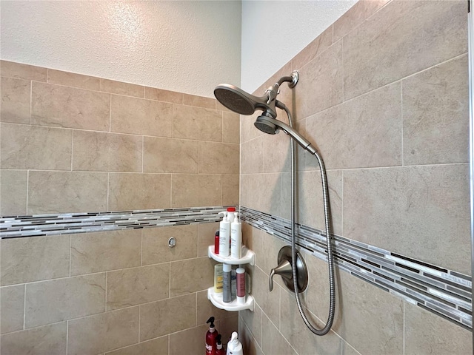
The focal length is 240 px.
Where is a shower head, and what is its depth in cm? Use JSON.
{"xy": [278, 125], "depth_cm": 81.6}
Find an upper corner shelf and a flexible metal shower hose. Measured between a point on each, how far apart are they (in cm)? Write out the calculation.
Upper corner shelf: pixel (232, 261), depth ≈ 115.3 cm
Flexible metal shower hose: pixel (327, 239), depth ≈ 70.7 cm
Difference across the image ≈ 36.2 cm
Depth difference = 115.3 − 70.7 = 44.6 cm
Straight-line distance = √(difference across the image² + depth difference²) = √(36.2² + 44.6²) = 57.4 cm
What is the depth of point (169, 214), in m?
1.202
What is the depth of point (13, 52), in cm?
96.3
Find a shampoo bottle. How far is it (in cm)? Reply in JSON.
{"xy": [236, 238], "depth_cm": 117.4}
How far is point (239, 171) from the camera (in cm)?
136.6
